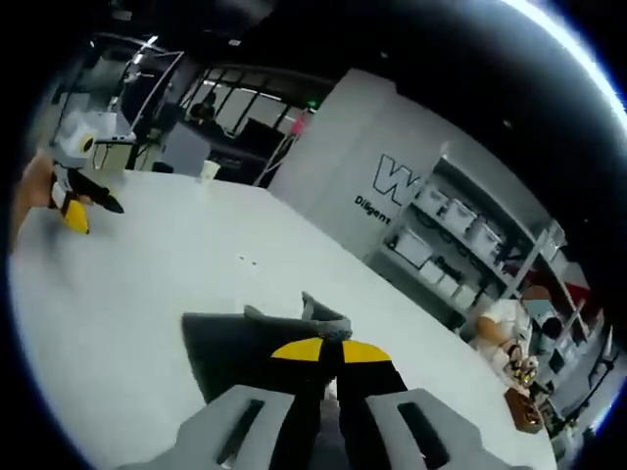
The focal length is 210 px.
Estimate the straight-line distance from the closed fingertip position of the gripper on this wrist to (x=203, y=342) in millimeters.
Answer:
206

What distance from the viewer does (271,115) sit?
3323 millimetres

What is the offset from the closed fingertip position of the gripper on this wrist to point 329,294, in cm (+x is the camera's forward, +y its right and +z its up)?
(41.8, 0.4, -8.1)

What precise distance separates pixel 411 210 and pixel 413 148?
2.682ft

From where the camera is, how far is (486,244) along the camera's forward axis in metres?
1.587

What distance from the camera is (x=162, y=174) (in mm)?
522

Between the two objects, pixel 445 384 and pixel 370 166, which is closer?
pixel 445 384

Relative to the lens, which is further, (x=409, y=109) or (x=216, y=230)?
(x=409, y=109)

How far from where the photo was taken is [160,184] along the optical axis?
46.9 cm

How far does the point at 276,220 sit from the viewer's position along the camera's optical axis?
790 mm

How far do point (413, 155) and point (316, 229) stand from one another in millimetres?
2050

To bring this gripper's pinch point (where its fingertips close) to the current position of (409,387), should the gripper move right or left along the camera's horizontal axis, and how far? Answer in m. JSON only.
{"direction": "right", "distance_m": 0.181}

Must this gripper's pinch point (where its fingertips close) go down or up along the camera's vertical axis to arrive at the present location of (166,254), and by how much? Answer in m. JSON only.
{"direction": "up", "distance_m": 0.036}

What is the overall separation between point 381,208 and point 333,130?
120.2 cm

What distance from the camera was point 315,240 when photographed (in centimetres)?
85.2

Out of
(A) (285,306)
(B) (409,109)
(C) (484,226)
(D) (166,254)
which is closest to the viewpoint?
(D) (166,254)

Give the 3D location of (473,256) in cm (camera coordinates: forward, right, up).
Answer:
(214.2, 190.3, -15.8)

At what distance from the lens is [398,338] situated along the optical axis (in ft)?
1.745

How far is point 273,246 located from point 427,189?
6.112 ft

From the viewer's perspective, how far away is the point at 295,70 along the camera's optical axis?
3.010 metres

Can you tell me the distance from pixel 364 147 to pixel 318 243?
2.112m

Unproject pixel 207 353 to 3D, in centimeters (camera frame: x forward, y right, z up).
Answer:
(20.6, -14.9, -14.1)

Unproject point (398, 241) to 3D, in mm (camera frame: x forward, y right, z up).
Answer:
(2144, 801, 25)

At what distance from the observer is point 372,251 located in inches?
79.86

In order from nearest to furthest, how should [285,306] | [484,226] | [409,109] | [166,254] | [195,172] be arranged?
[166,254]
[285,306]
[484,226]
[195,172]
[409,109]

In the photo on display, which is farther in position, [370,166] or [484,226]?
[370,166]

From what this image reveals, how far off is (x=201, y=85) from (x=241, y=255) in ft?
21.455
